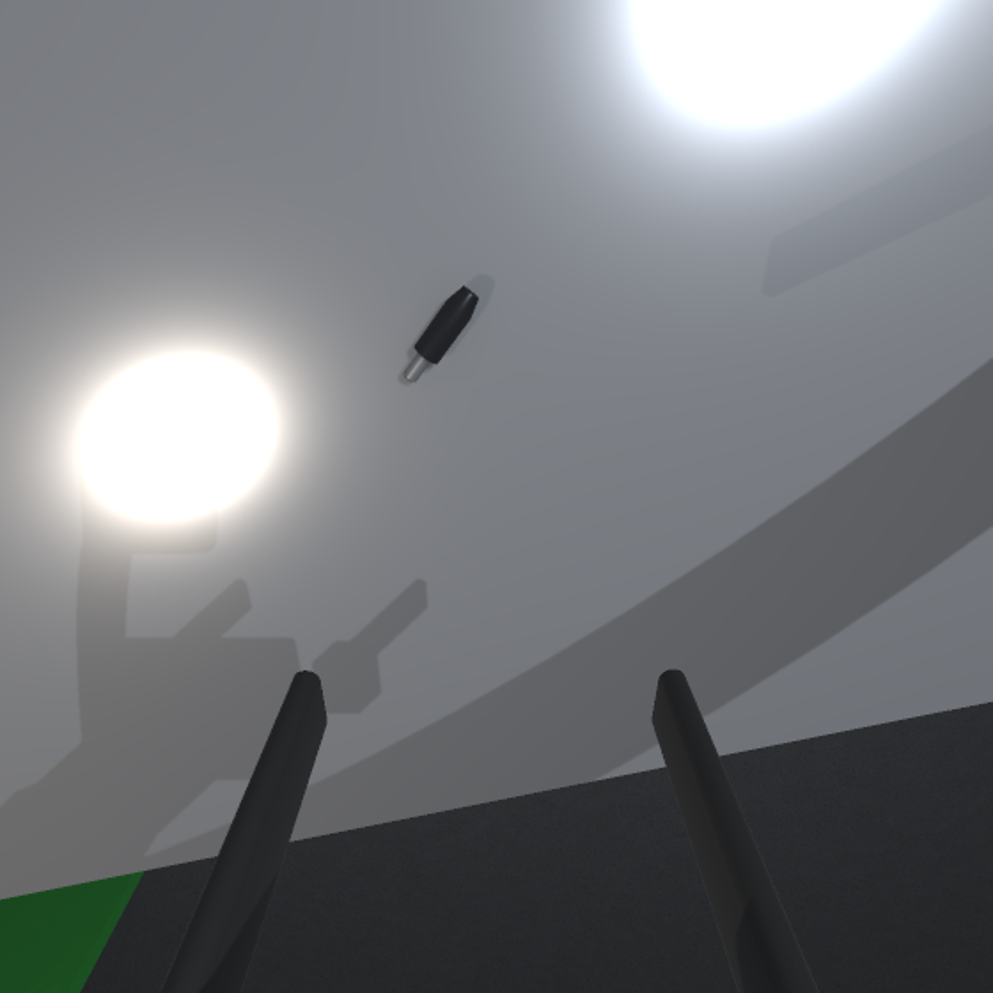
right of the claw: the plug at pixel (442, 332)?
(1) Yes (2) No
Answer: 2
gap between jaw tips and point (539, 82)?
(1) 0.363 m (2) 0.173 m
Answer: 2
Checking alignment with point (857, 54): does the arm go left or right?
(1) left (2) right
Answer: 2
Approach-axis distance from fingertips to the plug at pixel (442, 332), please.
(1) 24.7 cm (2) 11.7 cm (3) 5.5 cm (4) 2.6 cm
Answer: 2
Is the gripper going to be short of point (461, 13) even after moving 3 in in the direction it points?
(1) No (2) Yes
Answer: 2
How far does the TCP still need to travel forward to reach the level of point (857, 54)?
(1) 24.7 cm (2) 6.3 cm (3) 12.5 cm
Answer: 3
